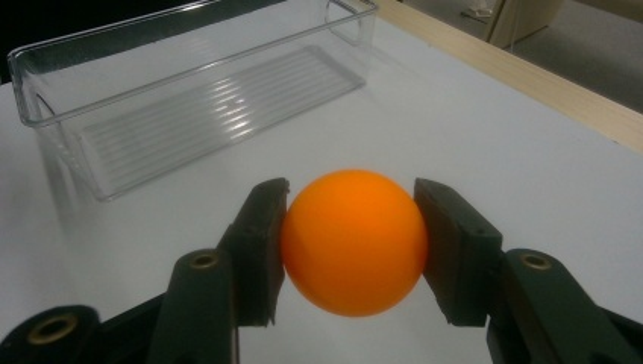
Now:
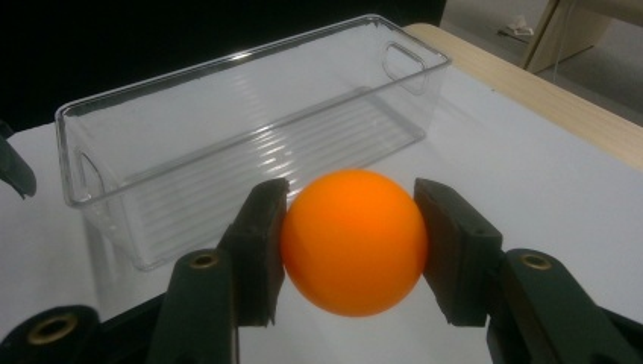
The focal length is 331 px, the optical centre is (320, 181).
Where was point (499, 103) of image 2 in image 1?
[434, 56]
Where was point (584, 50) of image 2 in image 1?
[539, 30]
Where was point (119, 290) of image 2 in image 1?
[80, 218]
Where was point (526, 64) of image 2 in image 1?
[486, 43]
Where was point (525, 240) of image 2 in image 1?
[445, 162]
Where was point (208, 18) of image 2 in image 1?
out of view
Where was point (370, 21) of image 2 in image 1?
out of view
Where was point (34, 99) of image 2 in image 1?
out of view
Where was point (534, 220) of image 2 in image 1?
[454, 147]
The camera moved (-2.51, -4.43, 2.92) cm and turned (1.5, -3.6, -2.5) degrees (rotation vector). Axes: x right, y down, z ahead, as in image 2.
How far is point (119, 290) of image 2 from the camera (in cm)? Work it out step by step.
In image 1: (80, 218)
Lens distortion: small
With the camera's turn undone = (80, 218) rotated by (-1.5, 3.6, 2.5) degrees = (108, 215)
Shift in y = 215 - 290 = -75 px
Pixels from centre = 215 - 181 = 34 px
Depth = (focal length * move down - pixels from centre * move ahead) / shift = (331 * (-4.43) - 34 * 2.92) / (-75) = (-1466.33 - 99.28) / (-75) = -1565.61 / (-75) = 20.9 cm
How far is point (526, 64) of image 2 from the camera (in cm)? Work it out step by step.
In image 1: (486, 43)
Lens distortion: small
With the camera's turn undone = (486, 43) rotated by (-1.5, 3.6, 2.5) degrees = (517, 56)
Shift in x = 517 - 526 = -9 px, too small to triangulate
Estimated depth ≈ 150.3 cm
